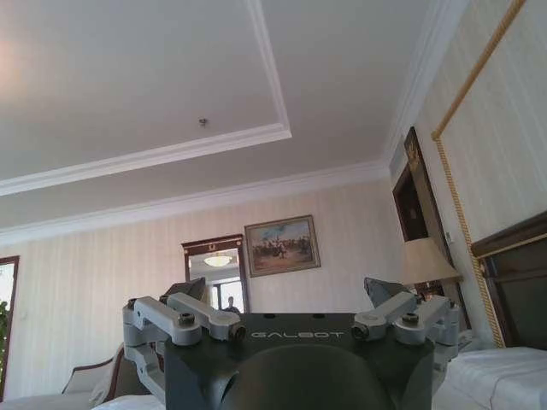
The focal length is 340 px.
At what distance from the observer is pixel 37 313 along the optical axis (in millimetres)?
4116

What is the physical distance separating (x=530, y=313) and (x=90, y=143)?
333.6 cm

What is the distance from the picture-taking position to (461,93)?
1.816 meters

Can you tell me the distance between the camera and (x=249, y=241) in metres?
3.912

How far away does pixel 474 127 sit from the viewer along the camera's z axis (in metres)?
1.748

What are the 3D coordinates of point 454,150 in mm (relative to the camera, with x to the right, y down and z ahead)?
(1134, -347, 2043)

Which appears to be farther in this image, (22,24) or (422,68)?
(422,68)

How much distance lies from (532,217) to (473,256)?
56.6 cm

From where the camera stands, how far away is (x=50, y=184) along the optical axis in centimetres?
339.3

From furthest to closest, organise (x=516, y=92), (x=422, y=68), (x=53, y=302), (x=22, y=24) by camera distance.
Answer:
(x=53, y=302) > (x=422, y=68) > (x=22, y=24) > (x=516, y=92)

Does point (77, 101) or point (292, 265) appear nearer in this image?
point (77, 101)

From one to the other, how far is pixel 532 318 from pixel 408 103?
180.4 cm

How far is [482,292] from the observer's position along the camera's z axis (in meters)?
1.946

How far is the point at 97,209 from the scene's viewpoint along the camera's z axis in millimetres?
4220

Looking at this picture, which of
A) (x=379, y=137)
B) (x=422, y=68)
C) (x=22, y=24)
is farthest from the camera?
(x=379, y=137)

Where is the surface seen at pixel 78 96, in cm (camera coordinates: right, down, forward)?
(-139.1, -80.3, 241.4)

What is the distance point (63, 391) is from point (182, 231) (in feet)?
7.216

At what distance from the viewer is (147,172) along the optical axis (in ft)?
11.197

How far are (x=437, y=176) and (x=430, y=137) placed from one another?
0.925 ft

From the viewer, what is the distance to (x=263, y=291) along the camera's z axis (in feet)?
12.235

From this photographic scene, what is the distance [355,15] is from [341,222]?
230.5 cm

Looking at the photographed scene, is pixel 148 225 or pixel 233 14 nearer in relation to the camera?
pixel 233 14

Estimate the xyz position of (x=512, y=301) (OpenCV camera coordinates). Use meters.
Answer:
(1.169, 0.457, 1.596)
